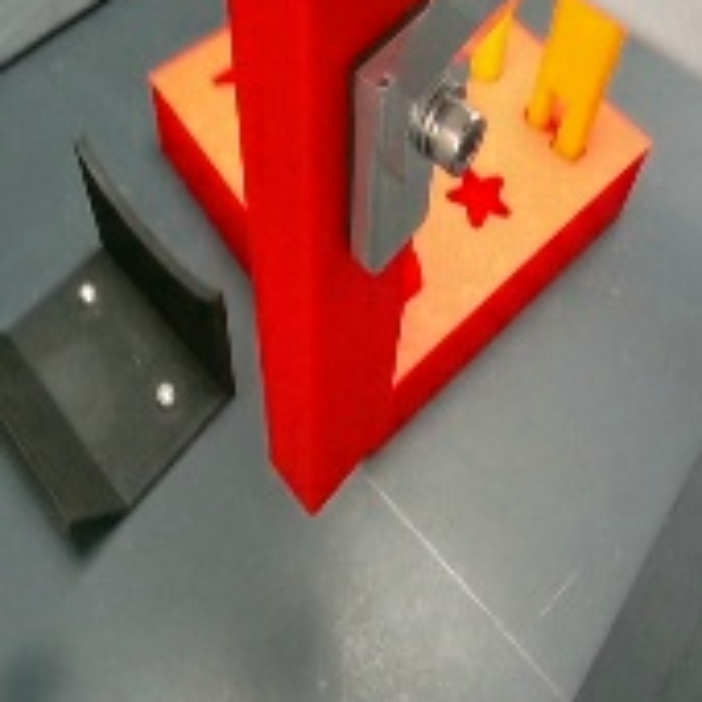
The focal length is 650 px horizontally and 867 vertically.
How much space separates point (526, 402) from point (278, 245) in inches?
10.00

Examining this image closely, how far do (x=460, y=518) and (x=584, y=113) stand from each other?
19.0 centimetres

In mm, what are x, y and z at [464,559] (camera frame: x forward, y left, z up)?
(342, -59, -81)

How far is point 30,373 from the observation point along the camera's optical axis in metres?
0.36

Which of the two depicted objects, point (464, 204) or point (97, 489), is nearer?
point (97, 489)

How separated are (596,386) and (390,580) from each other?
157 millimetres

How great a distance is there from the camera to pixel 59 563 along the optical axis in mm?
325

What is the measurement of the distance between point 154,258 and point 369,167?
0.23m

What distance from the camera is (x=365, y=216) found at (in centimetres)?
15.1

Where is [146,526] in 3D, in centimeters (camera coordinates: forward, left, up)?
(33.7, 10.8, -6.9)

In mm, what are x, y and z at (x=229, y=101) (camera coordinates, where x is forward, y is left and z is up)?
(401, 77, 119)

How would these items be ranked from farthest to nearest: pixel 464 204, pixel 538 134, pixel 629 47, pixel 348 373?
pixel 629 47 → pixel 538 134 → pixel 464 204 → pixel 348 373

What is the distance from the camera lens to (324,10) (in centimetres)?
11.7

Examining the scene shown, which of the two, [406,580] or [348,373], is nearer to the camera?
[348,373]

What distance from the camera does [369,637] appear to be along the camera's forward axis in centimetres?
32.2

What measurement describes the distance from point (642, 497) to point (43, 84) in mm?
459

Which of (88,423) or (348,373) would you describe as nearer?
(348,373)

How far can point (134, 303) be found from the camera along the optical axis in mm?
384

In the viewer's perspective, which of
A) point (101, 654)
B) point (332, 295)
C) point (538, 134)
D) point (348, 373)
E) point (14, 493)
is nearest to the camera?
point (332, 295)

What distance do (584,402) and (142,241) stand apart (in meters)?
0.26

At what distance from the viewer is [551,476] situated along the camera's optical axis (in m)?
0.37

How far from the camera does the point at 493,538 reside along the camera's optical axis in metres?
0.35

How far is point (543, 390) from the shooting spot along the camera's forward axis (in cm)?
38.8
